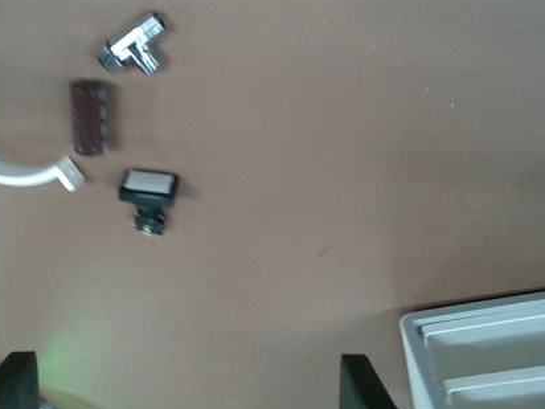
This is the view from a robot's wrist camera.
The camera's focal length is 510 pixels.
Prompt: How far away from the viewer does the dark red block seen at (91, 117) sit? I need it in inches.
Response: ~16.4 in

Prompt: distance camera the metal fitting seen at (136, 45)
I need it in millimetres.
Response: ~389 mm

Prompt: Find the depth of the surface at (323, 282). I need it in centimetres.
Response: ~53.0 cm

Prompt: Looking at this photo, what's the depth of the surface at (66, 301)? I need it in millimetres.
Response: ~548 mm

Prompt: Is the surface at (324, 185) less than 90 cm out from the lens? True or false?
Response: true

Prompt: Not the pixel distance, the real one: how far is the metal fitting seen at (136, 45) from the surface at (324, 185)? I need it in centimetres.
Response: ~20.4 cm

